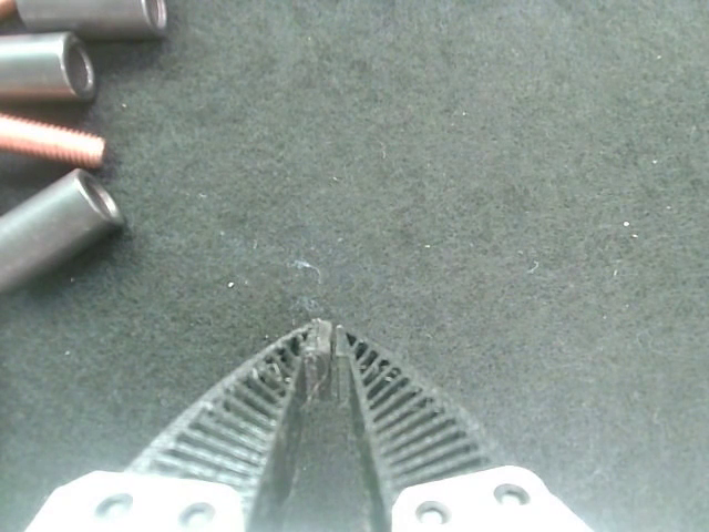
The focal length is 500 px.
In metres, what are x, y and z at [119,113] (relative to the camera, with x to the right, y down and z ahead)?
(-0.064, -0.040, 0.139)

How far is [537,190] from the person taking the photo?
5.48 inches

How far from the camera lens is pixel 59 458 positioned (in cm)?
12.9

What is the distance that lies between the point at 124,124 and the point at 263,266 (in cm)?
5.5

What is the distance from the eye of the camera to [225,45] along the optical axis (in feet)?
0.477

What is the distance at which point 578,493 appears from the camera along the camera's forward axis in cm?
13.0

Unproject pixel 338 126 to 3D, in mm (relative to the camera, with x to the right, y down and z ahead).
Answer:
(-3, -37, 142)

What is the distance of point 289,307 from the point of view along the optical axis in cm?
13.5

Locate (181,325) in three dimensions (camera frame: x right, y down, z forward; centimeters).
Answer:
(-4.4, 1.8, 13.3)

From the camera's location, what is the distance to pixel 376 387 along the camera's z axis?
103 mm

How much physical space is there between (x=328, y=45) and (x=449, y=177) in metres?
0.052

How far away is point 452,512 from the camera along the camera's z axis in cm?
7.3

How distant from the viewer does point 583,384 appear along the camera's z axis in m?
0.133

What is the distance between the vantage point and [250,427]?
0.301ft

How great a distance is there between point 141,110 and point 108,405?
7.9cm

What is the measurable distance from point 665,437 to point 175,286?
0.441 feet

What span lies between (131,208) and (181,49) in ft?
0.156

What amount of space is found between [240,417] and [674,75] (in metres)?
0.147
